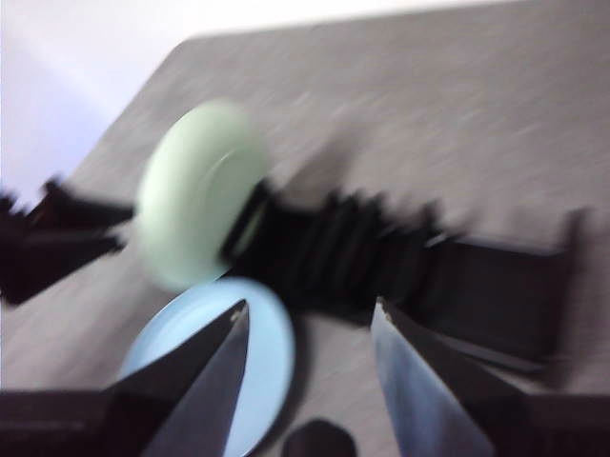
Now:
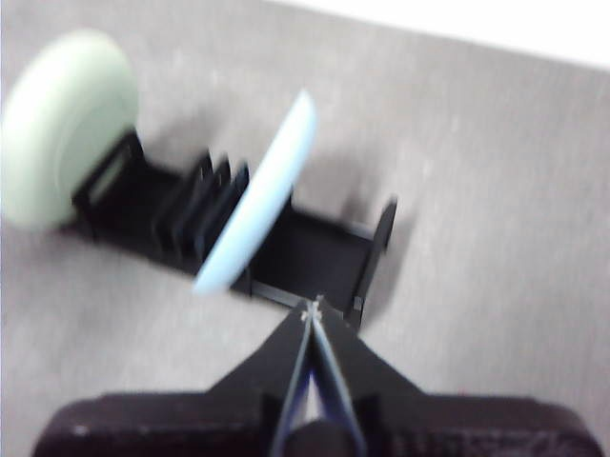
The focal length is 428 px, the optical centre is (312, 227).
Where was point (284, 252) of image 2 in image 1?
[443, 288]
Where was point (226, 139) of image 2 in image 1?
[360, 171]
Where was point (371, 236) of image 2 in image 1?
[555, 255]
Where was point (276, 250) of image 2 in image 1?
[434, 286]
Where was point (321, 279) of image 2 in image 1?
[496, 316]
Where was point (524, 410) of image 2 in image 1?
on the gripper
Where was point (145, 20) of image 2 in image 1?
[270, 75]
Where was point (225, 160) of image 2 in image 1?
[359, 194]
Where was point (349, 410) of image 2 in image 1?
on the gripper
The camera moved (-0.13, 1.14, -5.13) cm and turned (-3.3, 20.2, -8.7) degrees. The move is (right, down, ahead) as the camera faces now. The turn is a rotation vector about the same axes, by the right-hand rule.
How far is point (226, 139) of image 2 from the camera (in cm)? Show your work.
In image 1: (360, 171)
Lens distortion: small
Without the rotation = (360, 171) rotated by (3.3, -20.2, 8.7) degrees = (217, 141)
Shift in x = 217 − 226 = -9 px, too small to triangulate
Estimated depth ≈ 57.2 cm
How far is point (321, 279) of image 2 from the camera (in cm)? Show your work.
In image 1: (496, 316)
Lens distortion: small
Without the rotation = (496, 316) rotated by (3.3, -20.2, 8.7) degrees = (322, 298)
Shift in y = 298 − 279 = 19 px
Pixels from centre = 298 − 227 = 71 px
Depth = (focal length × move down − pixels from centre × move ahead) / shift = (428 × 1.14 − 71 × (-5.13)) / 19 = (487.92 − (-364.23)) / 19 = 852.15 / 19 = 44.9 cm
